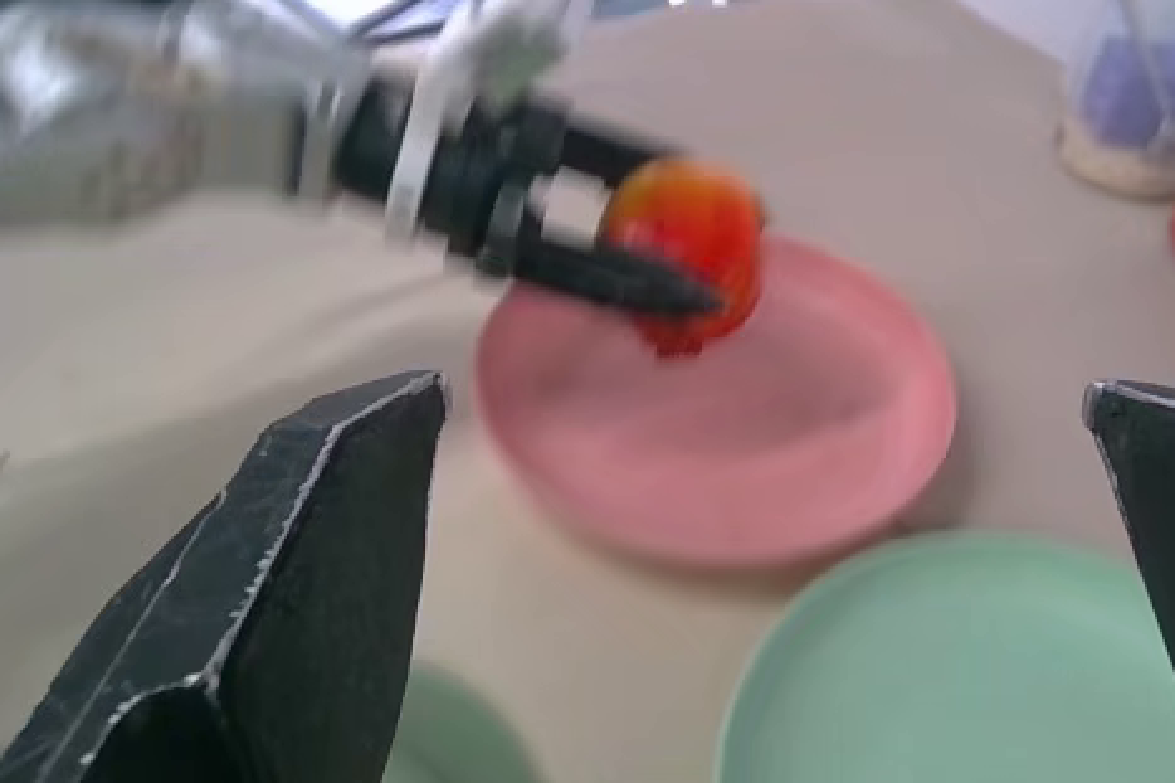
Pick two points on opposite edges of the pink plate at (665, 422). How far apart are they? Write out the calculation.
Actual size ≈ 18.3 cm
Edge pixels: (504, 454), (948, 366)
Apparent size = √((948 − 504)² + (454 − 366)²) = 453 px
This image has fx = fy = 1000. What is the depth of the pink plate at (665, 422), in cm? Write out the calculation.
Depth = focal length × actual size ÷ apparent size = 1000 × 18.3 ÷ 453 = 40.4 cm
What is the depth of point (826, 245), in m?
0.52
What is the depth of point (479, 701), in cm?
29.1
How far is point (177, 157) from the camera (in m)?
0.32
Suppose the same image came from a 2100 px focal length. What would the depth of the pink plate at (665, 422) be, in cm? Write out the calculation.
Depth = focal length × actual size ÷ apparent size = 2100 × 18.3 ÷ 453 = 84.8 cm
